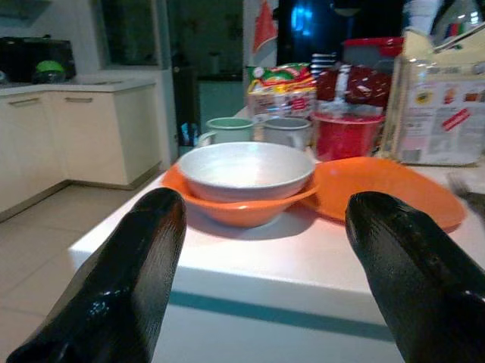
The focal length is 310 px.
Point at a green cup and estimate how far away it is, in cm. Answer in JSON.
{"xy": [224, 128], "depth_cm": 49.2}
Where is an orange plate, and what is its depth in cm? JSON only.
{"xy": [342, 178], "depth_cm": 46.8}
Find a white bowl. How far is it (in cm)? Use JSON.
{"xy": [228, 172], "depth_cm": 41.7}
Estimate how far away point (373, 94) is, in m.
0.58
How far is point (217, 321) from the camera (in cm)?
32.1
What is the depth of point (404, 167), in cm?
48.7
